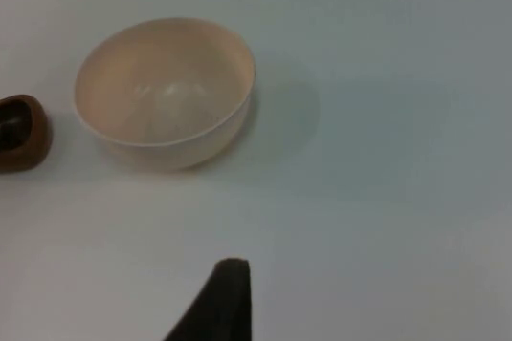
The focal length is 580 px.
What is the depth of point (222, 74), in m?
0.520
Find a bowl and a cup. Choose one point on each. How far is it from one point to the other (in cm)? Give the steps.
Bowl: at (165, 90), depth ≈ 54.3 cm
Cup: at (7, 135), depth ≈ 51.4 cm
Offset across the image ≈ 13.8 cm
Depth offset = 54.3 - 51.4 = 2.9 cm
Distance = √(offset across the image² + depth offset²) = √(13.8² + 2.9²) = 14.1 cm
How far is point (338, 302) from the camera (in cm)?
40.4
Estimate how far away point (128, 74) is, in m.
0.515
